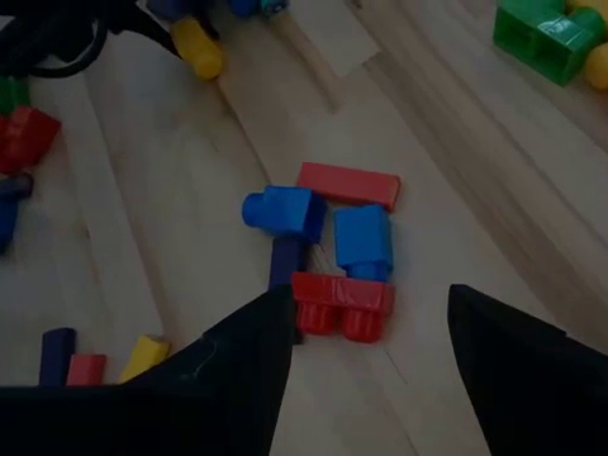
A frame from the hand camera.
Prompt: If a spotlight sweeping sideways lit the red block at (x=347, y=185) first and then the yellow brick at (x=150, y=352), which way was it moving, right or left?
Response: Left.

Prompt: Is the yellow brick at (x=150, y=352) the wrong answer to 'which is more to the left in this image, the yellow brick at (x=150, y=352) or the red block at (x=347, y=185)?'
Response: No.

